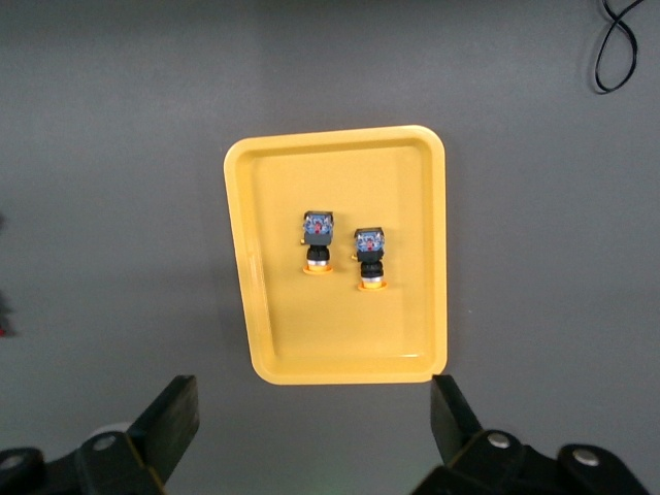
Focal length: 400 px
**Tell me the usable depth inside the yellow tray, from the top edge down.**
approx. 3 cm

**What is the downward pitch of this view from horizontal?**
approx. 75 degrees

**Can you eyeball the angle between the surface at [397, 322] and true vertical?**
approx. 90 degrees

